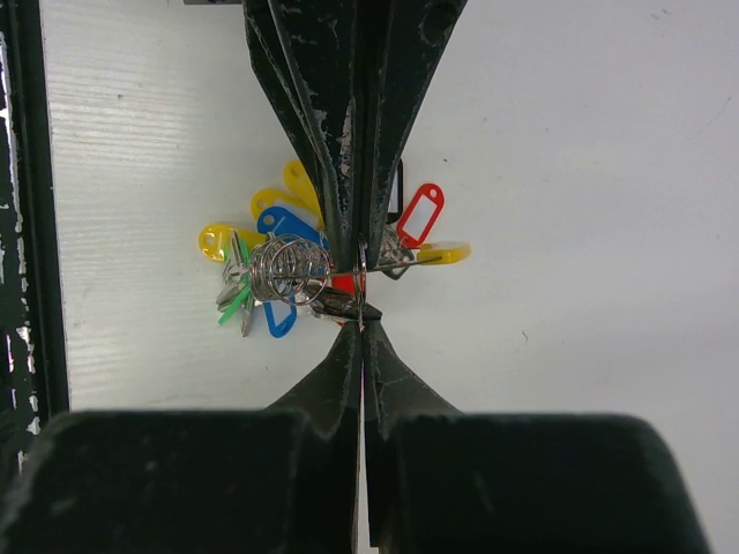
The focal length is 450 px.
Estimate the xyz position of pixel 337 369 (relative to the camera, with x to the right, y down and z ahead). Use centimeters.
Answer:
(-0.7, 2.0, 9.9)

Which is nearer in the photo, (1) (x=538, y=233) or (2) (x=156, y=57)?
(2) (x=156, y=57)

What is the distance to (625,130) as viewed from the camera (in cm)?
37.5

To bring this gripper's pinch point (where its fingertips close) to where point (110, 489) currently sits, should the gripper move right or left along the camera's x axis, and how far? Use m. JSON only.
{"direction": "left", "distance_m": 0.016}

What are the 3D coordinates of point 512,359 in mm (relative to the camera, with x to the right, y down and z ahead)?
(110, 63, 348)

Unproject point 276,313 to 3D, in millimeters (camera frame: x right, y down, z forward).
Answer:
(-56, 21, 271)

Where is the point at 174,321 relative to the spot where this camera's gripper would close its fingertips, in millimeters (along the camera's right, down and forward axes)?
(-109, 8, 106)

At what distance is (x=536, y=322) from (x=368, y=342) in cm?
26.9

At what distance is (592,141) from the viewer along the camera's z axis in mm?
363

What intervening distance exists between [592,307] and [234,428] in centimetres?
39.6

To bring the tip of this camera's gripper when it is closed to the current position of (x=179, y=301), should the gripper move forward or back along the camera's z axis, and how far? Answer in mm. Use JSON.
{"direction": "forward", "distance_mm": 106}

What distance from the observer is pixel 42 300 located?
231mm

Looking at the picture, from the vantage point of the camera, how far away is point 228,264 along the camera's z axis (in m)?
0.261

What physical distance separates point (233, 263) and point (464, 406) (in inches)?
7.74

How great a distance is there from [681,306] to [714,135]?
0.163 meters

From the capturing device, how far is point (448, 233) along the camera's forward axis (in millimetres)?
319

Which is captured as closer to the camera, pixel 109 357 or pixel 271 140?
pixel 109 357

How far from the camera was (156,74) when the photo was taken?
0.243 metres

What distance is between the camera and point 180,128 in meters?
0.249

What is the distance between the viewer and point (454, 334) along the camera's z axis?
0.326 metres

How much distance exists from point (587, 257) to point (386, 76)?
32.1 centimetres

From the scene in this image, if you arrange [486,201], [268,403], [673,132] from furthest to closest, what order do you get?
[673,132] > [486,201] > [268,403]

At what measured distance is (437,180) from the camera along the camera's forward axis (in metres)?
0.312

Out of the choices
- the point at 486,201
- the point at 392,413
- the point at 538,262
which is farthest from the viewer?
the point at 538,262

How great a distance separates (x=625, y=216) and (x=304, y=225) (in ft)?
0.924

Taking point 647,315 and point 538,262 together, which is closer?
point 538,262

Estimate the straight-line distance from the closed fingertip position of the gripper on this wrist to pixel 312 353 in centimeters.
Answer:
14.6
